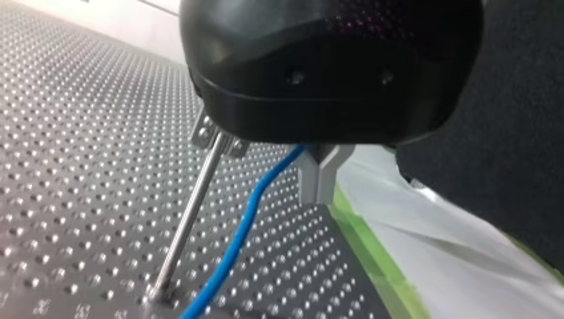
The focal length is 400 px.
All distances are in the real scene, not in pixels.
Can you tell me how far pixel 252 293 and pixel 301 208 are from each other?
0.566 ft

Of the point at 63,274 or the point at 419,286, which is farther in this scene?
the point at 419,286

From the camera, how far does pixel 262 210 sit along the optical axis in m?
0.410

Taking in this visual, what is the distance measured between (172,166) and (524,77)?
0.667m

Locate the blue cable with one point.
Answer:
[246, 225]

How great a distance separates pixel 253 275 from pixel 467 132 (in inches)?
25.50

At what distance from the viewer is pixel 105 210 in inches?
12.02

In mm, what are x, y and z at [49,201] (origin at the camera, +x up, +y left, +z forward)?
(-21, 168, 288)

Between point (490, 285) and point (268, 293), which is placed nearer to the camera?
point (268, 293)

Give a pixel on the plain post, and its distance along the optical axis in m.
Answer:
(193, 213), 0.235 m

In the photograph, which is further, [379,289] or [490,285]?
[490,285]

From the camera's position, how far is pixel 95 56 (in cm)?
62.2

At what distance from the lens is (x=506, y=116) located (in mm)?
760

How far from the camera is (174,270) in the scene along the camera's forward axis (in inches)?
11.00

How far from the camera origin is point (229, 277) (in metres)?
0.299

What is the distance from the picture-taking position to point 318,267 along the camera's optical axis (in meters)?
0.366

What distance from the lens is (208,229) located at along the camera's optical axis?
1.124 ft

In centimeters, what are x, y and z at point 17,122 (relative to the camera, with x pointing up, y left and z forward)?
(4.4, 23.9, 36.1)

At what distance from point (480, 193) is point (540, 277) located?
20.6 centimetres
